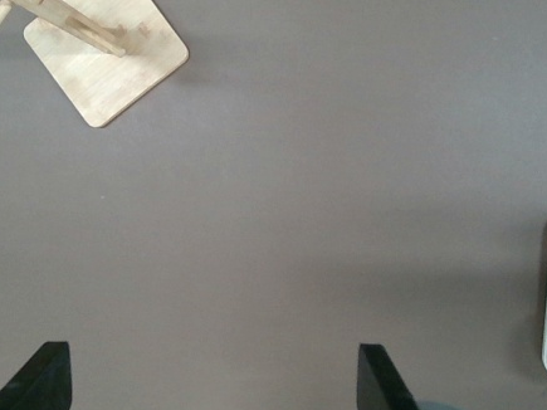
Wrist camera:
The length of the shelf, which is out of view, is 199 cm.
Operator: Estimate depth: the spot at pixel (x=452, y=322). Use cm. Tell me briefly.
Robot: 64.3 centimetres or so.
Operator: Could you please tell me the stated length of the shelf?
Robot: 199 cm
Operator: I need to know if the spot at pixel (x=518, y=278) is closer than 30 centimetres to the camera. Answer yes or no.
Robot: No
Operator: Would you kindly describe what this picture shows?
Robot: A plain grey surface is seen from above, with part of a light wooden object with a flat square base at the top left, two dark gripper fingers at the bottom edge, and a sliver of a pale object at the right edge.
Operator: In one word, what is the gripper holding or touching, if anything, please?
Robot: Nothing
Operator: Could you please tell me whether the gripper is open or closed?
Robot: It is open.
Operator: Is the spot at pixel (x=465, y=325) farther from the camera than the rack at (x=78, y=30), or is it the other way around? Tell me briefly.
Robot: The spot at pixel (x=465, y=325).
